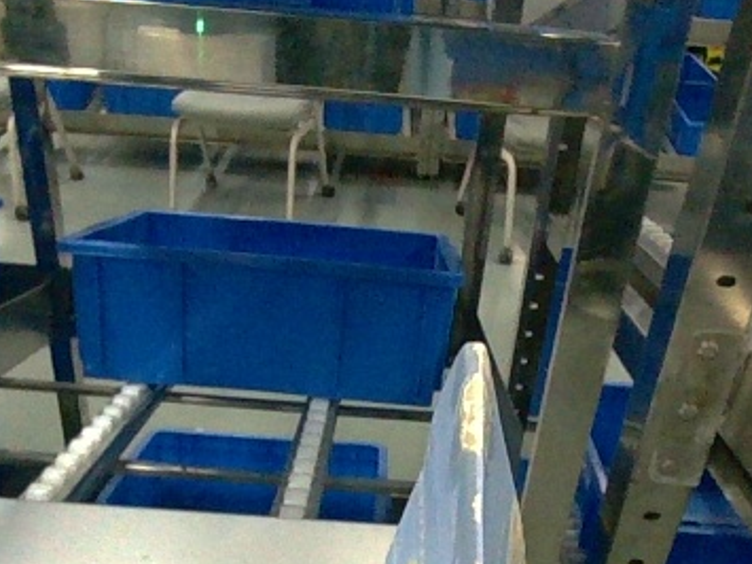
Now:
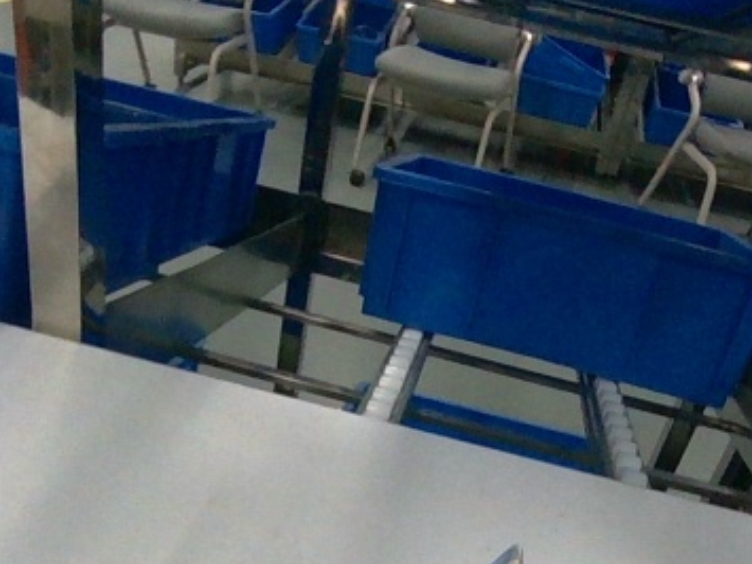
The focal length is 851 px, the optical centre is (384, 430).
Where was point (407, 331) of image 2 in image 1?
[127, 387]
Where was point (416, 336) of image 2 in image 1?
[135, 390]
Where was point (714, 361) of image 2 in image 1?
[412, 366]
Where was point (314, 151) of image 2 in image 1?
[46, 222]
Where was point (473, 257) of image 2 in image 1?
[171, 309]
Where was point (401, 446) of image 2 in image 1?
[8, 519]
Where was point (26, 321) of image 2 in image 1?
out of view
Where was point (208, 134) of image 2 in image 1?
out of view
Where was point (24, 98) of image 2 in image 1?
out of view
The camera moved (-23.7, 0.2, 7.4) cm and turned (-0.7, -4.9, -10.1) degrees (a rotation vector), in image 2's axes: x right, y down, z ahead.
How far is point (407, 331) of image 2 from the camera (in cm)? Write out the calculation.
Match in image 1: (127, 387)
Lens distortion: small
With the camera's turn undone = (127, 387) rotated by (0.7, 4.9, 10.1) degrees = (216, 340)
Shift in x = 216 - 407 = -191 px
Pixels from centre = 216 - 384 = -168 px
Depth = (focal length × move right - pixels from centre × move ahead) / shift = (851 × (-23.7) - (-168) × 7.4) / (-191) = (-20168.7 - (-1243.2)) / (-191) = -18925.5 / (-191) = 99.1 cm
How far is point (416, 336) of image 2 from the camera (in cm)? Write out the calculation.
Match in image 1: (135, 390)
Lens distortion: small
With the camera's turn undone = (135, 390) rotated by (0.7, 4.9, 10.1) degrees = (223, 345)
Shift in x = 223 - 416 = -193 px
Pixels from centre = 223 - 384 = -161 px
Depth = (focal length × move right - pixels from centre × move ahead) / shift = (851 × (-23.7) - (-161) × 7.4) / (-193) = (-20168.7 - (-1191.4)) / (-193) = -18977.3 / (-193) = 98.3 cm
